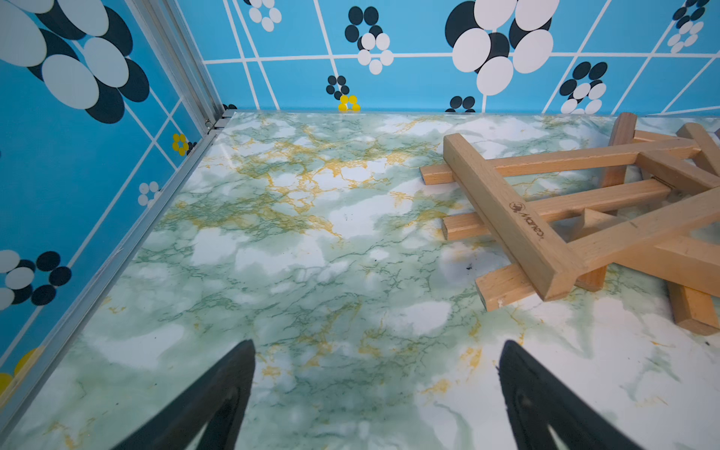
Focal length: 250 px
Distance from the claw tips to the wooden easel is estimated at 8.8 inches.
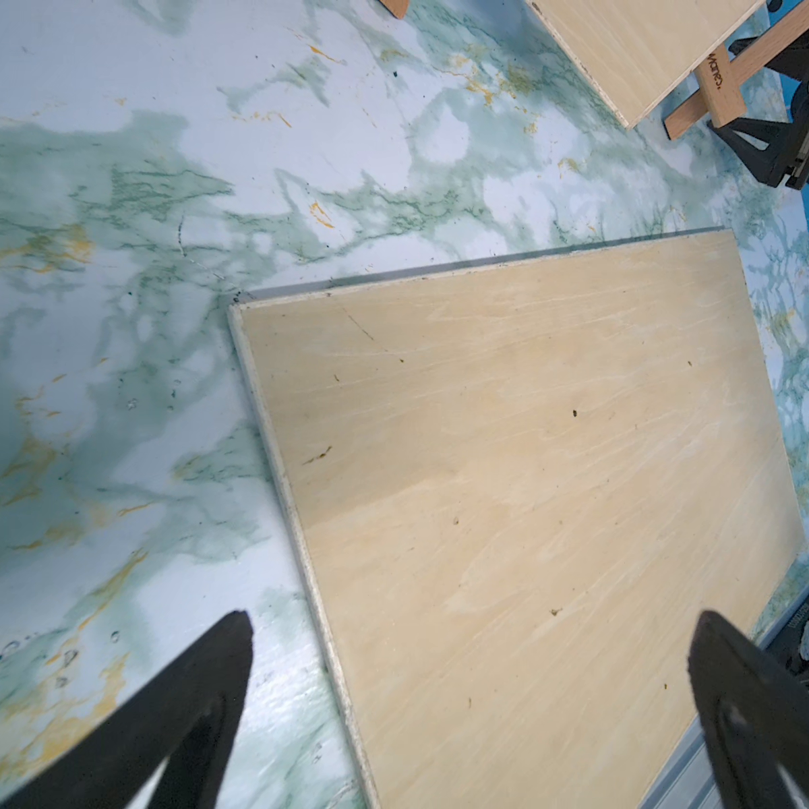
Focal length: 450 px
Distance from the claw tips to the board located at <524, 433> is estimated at 6.2 inches.
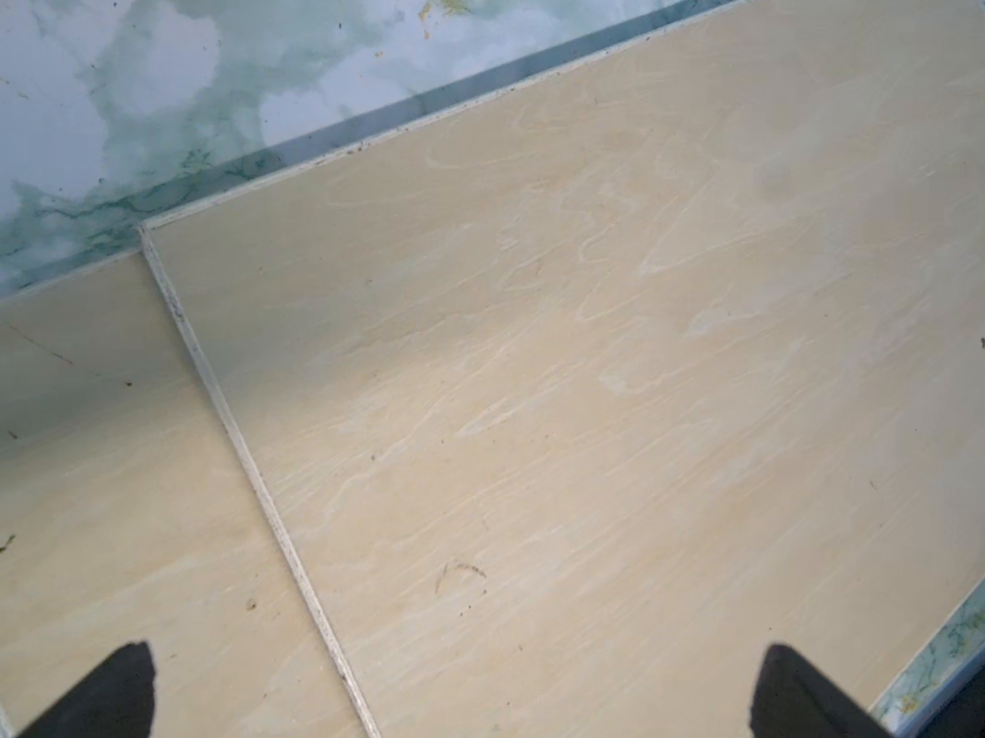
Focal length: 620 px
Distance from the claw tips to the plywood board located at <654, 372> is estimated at 7.4 inches.
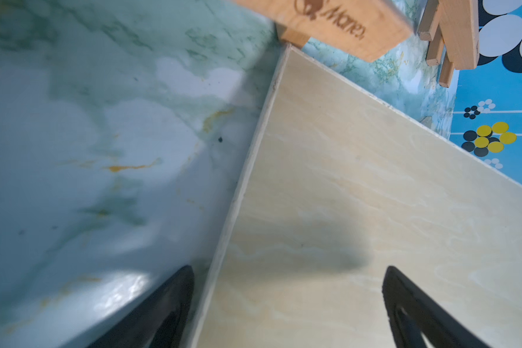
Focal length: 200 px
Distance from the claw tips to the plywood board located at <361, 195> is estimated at 2.8 inches.
